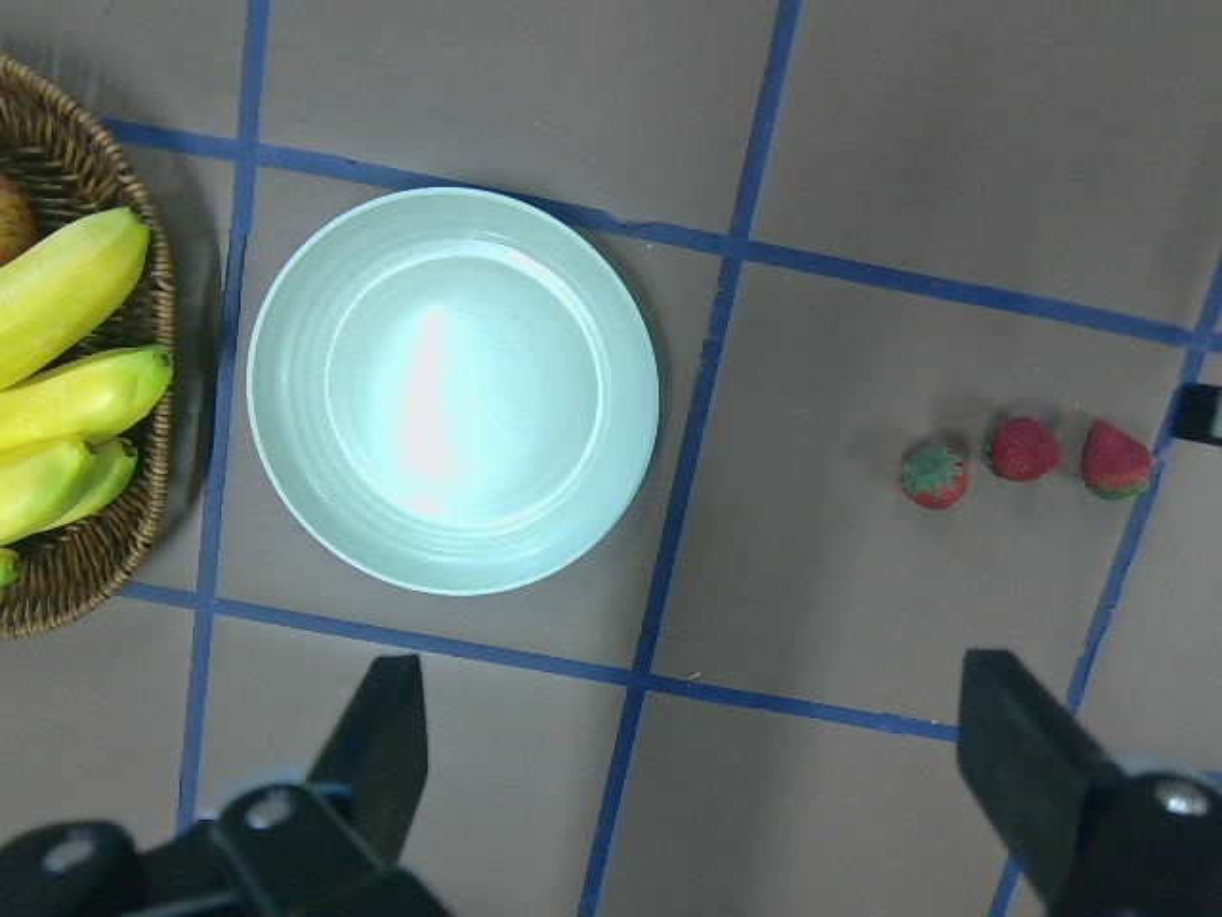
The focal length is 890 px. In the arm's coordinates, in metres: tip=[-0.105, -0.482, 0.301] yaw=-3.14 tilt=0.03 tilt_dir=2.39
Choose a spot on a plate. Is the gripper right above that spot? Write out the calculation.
Plate: at (451, 371)
Going straight down, the gripper lands at: (651, 407)
Gap right in the picture ~ -0.099 m
Gap up in the picture ~ 0.017 m
Picture right, in the arm's axes = (cos(yaw), sin(yaw)) = (cos(-3.14), sin(-3.14)) = (-1.000, -0.002)
Picture up, in the arm's axes = (-sin(yaw), cos(yaw)) = (0.002, -1.000)
Move = gap right * picture right + gap up * picture up = -0.099 * (-1.000, -0.002) + 0.017 * (0.002, -1.000) = (0.099, -0.017) m
Target = tip + move = (-0.105, -0.482) + (0.099, -0.017) = (-0.006, -0.499) m
Distance to move = sqrt(0.099**2 + (-0.017)**2) = 0.100 m
Lined up (within 0.02 m)? 0.100 >= 0.02, so no
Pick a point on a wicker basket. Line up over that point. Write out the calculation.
Wicker basket: at (62, 157)
Going straight down, the gripper lands at: (651, 407)
Gap right in the picture ~ -0.273 m
Gap up in the picture ~ 0.121 m
Picture right, in the arm's axes = (cos(yaw), sin(yaw)) = (cos(-3.14), sin(-3.14)) = (-1.000, -0.002)
Picture up, in the arm's axes = (-sin(yaw), cos(yaw)) = (0.002, -1.000)
Move = gap right * picture right + gap up * picture up = -0.273 * (-1.000, -0.002) + 0.121 * (0.002, -1.000) = (0.273, -0.120) m
Target = tip + move = (-0.105, -0.482) + (0.273, -0.120) = (0.168, -0.602) m
Distance to move = sqrt(0.273**2 + (-0.120)**2) = 0.298 m
Already lined up (within 0.02 m)? 0.298 >= 0.02, so no
